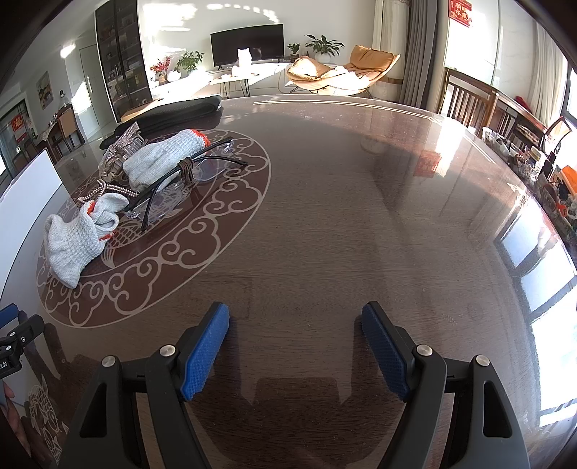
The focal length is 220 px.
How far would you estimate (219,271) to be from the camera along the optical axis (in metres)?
0.143

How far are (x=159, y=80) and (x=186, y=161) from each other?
3.259 m

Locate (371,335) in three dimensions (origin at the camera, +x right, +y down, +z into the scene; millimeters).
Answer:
(39, 44, 99)

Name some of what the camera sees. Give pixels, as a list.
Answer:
- crumpled grey knit glove (74,242)

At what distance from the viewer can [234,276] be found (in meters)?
0.140

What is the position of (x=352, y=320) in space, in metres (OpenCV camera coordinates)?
(0.035, 0.042, 0.121)

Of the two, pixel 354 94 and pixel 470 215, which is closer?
pixel 470 215

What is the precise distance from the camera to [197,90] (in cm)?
198.6

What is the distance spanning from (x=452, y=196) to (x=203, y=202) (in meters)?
0.257

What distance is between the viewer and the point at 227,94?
2.093 metres

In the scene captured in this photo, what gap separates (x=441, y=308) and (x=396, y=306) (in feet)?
0.118

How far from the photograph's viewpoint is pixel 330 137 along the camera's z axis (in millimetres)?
265

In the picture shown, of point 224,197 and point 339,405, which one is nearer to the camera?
point 339,405

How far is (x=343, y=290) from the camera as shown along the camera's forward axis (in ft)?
0.435

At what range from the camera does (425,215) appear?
173mm

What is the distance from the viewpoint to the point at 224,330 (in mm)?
107

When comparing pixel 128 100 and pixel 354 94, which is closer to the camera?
pixel 354 94

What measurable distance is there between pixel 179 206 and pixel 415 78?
2.566 m
